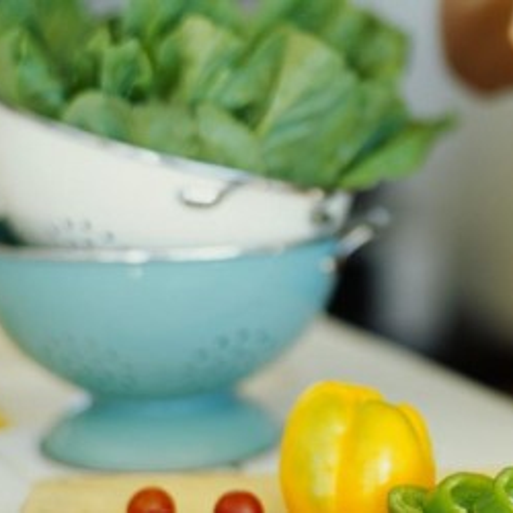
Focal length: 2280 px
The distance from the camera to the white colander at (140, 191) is 4.7 ft.
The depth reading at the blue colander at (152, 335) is 4.8 ft.
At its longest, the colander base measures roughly 0.5 ft.
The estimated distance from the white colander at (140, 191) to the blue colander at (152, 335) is 0.3 ft.
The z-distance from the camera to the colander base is 5.0 ft.
